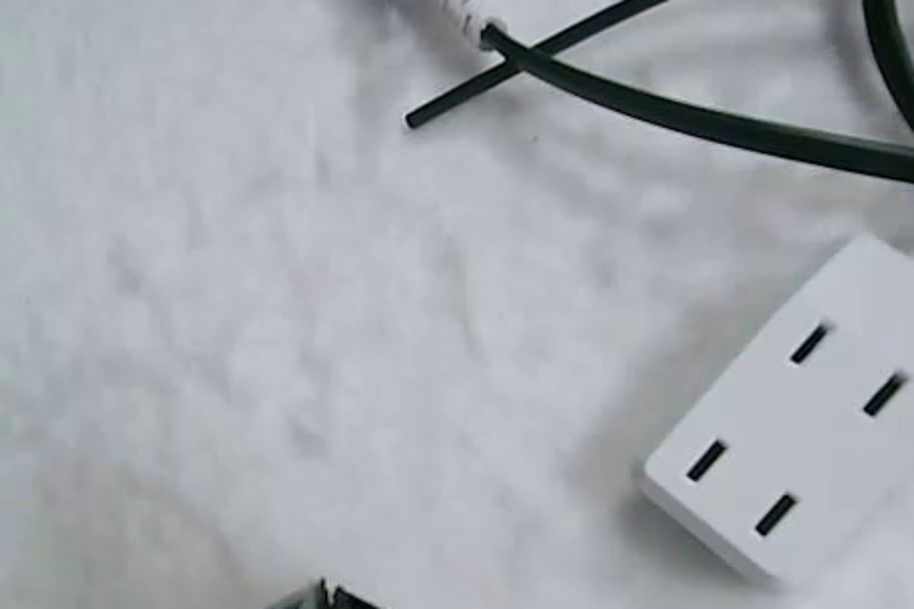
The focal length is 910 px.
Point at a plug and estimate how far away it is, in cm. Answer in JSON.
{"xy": [869, 362], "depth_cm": 12.6}
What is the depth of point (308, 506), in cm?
16.0
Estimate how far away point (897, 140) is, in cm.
14.1
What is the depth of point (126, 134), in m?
0.188
